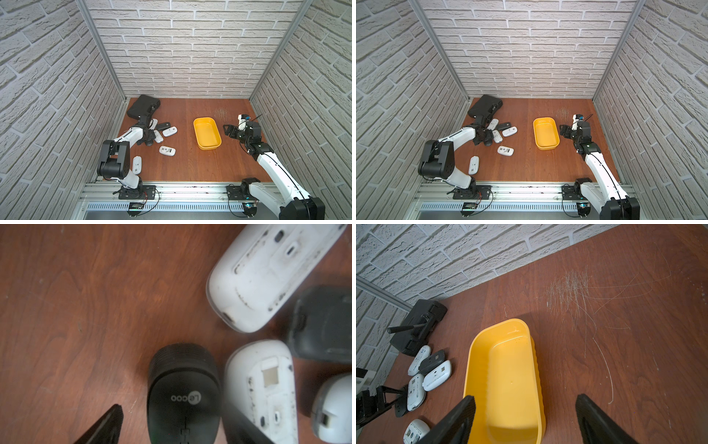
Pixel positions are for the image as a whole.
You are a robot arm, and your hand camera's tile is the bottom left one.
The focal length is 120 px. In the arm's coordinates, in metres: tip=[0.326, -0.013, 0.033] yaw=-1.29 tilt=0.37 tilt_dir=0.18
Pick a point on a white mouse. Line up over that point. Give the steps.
White mouse: at (266, 385)
Going straight down, the gripper lands at: (173, 390)
Gap right in the picture ≈ 0.069 m
Gap up in the picture ≈ 0.015 m
Picture right, in the arm's axes = (cos(yaw), sin(yaw)) = (cos(-1.29), sin(-1.29)) = (0.277, -0.961)
Picture up, in the arm's axes = (-sin(yaw), cos(yaw)) = (0.961, 0.277)
Move = gap right × picture right + gap up × picture up = 0.069 × (0.277, -0.961) + 0.015 × (0.961, 0.277) = (0.034, -0.062) m
Goal = tip + move = (0.326, -0.013) + (0.034, -0.062) = (0.360, -0.075) m
Distance to move = √(0.034² + (-0.062)²) = 0.071 m
Already lined up (within 0.02 m)? 0.071 ≥ 0.02, so no
